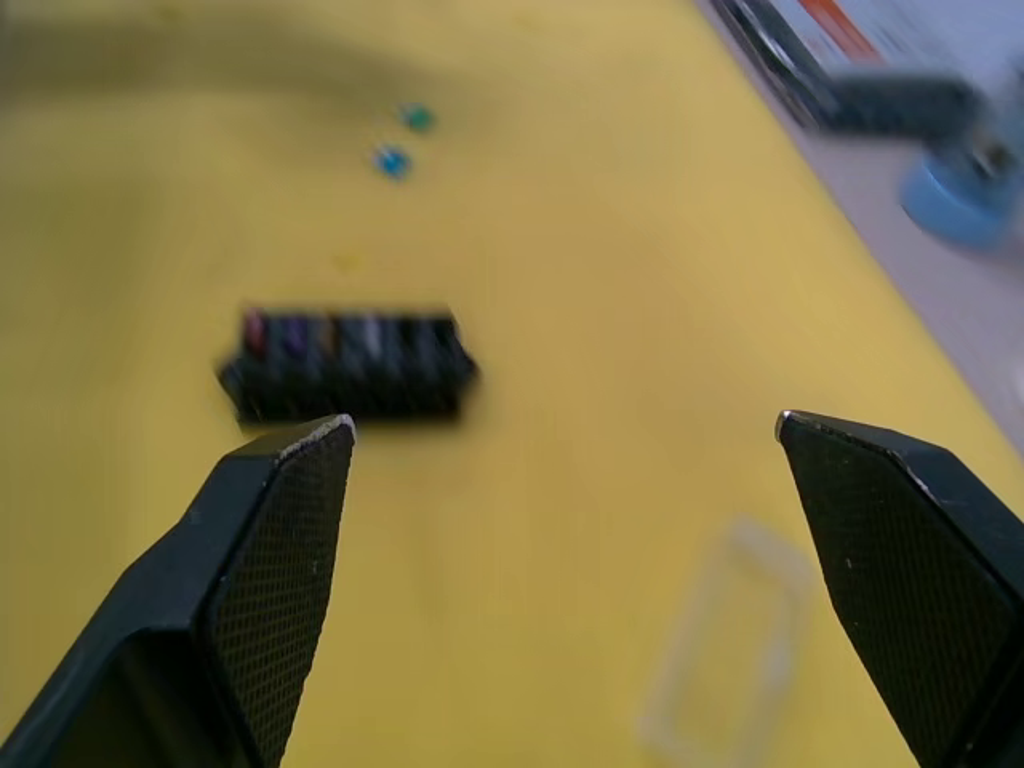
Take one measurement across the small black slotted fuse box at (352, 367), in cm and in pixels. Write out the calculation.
Real size ≈ 9.8 cm
Opposite edges: (223, 367), (476, 367)
Apparent size = 476 − 223 = 253 px
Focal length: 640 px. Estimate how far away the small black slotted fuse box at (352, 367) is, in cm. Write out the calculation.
Distance from the camera = focal length × real size / apparent size = 640 × 9.8 / 253 = 24.8 cm
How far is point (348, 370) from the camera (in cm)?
24.5
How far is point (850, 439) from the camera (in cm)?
8.3
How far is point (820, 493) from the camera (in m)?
0.093
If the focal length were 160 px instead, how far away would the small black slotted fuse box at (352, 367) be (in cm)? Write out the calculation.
Distance from the camera = focal length × real size / apparent size = 160 × 9.8 / 253 = 6.2 cm
